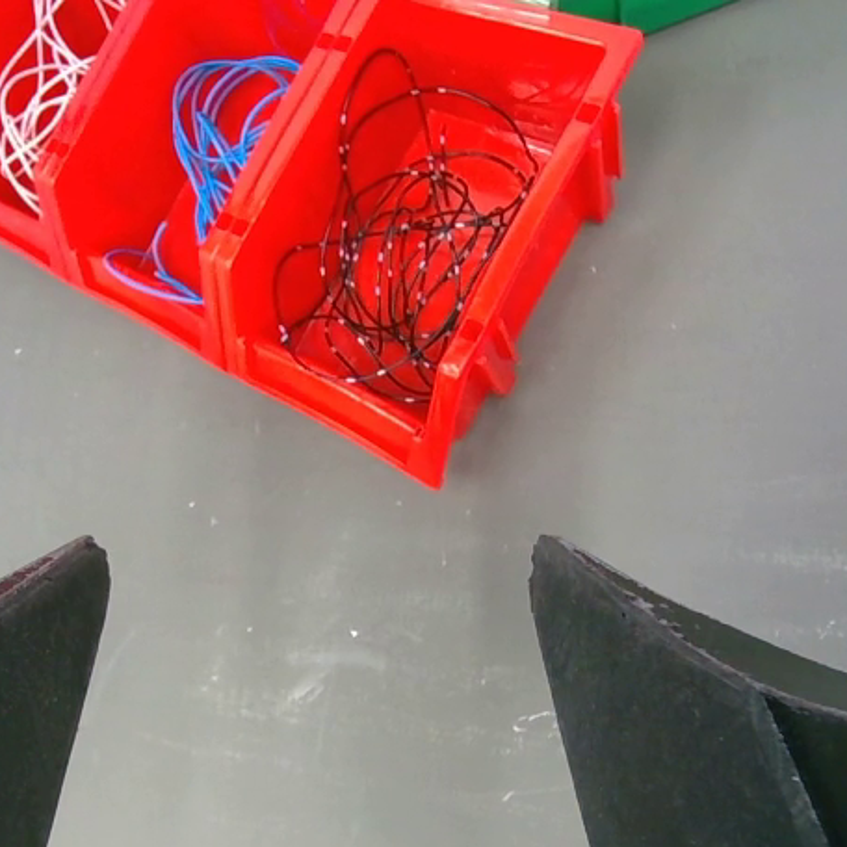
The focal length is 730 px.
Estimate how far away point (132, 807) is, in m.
0.37
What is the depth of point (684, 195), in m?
0.32
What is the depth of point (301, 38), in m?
0.38
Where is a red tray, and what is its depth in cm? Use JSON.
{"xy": [552, 69], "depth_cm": 28.8}
